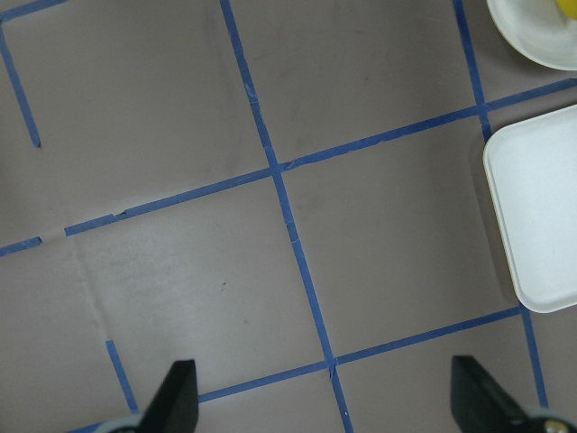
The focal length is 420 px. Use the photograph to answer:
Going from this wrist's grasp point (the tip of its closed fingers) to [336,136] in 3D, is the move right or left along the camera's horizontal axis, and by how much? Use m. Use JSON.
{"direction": "right", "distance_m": 0.040}

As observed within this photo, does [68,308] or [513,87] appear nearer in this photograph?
[513,87]

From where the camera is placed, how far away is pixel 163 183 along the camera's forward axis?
1.554ft

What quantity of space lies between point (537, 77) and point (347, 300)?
0.326 meters

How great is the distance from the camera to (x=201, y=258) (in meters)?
0.486

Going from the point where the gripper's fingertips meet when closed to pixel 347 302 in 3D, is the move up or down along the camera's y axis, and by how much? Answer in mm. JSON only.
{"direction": "down", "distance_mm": 44}

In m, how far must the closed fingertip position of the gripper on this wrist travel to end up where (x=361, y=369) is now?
0.376

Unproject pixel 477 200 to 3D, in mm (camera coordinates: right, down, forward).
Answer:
(213, -18, 478)

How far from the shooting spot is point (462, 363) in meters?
0.138

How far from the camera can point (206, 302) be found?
1.621 feet

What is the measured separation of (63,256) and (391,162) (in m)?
0.392

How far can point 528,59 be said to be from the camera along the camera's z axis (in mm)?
455

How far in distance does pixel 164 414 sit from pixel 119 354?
0.442 metres

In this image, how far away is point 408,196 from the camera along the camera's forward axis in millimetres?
477

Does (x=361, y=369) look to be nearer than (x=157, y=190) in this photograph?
No

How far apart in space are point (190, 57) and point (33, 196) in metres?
0.237

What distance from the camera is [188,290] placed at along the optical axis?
49.2cm

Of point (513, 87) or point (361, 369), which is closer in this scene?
point (513, 87)

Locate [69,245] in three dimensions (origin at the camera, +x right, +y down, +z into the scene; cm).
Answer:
(-25.4, 3.4, 48.3)

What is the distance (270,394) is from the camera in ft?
1.675

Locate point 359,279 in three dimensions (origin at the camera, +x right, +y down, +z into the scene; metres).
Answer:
(0.080, 0.073, 0.490)

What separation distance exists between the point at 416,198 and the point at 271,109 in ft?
0.627

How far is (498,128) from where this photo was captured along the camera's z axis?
466 mm

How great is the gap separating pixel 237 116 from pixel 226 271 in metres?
0.177

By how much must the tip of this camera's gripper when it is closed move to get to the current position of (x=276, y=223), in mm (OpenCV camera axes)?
(-28, -50, 321)
